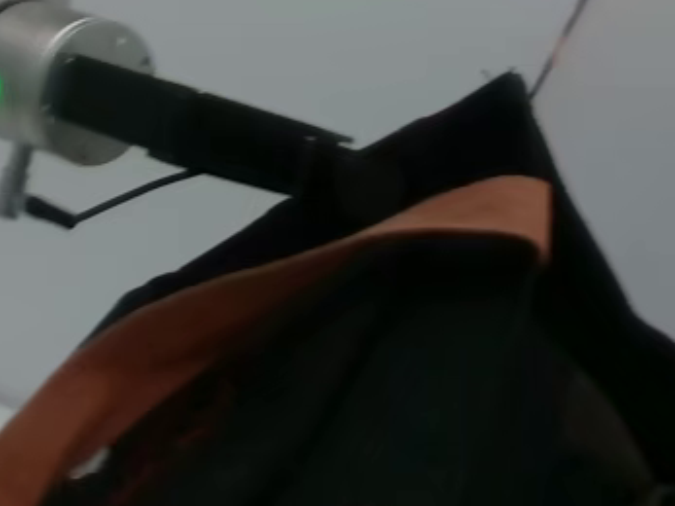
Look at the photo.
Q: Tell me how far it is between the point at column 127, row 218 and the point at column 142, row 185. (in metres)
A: approx 0.029 m
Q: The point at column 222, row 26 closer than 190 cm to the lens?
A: yep
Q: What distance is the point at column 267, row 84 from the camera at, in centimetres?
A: Depth: 85.6 cm.
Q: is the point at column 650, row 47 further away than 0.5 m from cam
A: yep
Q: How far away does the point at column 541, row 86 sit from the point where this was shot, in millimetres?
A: Close to 900 mm.
